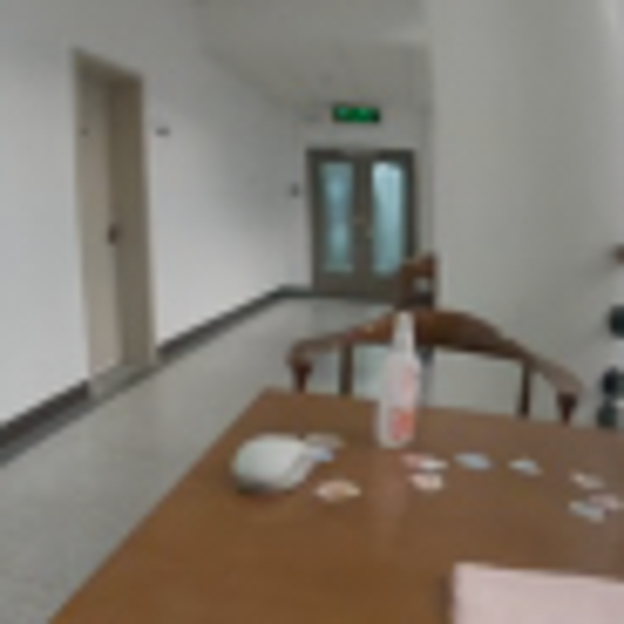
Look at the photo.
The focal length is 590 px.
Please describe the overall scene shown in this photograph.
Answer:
A brown table stands in a pale-walled corridor, holding a bottle, a rounded white object, several small flat pieces and part of a pale pink item. A wooden chair is placed behind the table. Farther back, there is a door on the left and a double door beneath a green illuminated sign.
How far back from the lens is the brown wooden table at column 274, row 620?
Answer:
35 centimetres
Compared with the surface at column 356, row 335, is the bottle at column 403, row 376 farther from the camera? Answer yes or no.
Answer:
no
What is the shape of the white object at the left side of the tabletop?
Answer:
Rounded, roughly oval
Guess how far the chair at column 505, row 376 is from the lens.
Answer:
193 centimetres
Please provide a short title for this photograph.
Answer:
Table in a Corridor
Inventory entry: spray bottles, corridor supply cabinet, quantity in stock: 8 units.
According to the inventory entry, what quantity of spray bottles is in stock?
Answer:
8 units
